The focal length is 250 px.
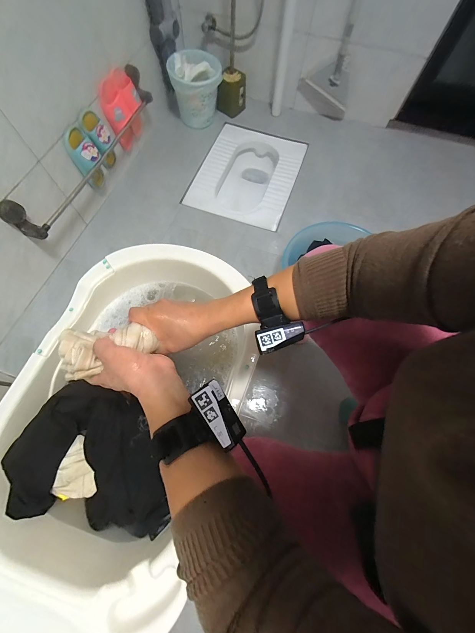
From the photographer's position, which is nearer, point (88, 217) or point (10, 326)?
point (10, 326)

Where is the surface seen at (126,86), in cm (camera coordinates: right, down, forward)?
(-43.5, -89.9, 97.7)

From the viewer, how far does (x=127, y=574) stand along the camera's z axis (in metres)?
0.464

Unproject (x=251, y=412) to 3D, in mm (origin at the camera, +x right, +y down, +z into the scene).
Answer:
(43, 292, 760)

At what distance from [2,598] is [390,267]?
2.663ft

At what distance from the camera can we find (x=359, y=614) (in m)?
0.167

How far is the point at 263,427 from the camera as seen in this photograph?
74.0 cm

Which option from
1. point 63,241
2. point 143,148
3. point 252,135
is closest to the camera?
point 63,241

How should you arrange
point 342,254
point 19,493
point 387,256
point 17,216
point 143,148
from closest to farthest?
point 387,256 → point 342,254 → point 19,493 → point 17,216 → point 143,148

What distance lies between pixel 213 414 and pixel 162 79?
1540 mm

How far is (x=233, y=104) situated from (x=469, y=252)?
1502 mm

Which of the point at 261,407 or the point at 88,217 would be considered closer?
the point at 261,407

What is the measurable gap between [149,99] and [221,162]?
392 mm

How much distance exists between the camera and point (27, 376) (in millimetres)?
580

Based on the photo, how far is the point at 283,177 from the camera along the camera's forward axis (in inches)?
45.81

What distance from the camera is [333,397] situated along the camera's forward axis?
80.2 centimetres

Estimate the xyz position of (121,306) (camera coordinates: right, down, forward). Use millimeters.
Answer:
(-347, -29, 745)

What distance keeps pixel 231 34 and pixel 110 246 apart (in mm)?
1128

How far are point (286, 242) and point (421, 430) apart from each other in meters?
0.928

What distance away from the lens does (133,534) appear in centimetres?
57.5

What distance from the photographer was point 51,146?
771 millimetres

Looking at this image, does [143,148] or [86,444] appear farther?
[143,148]

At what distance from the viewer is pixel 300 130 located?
131.9 centimetres
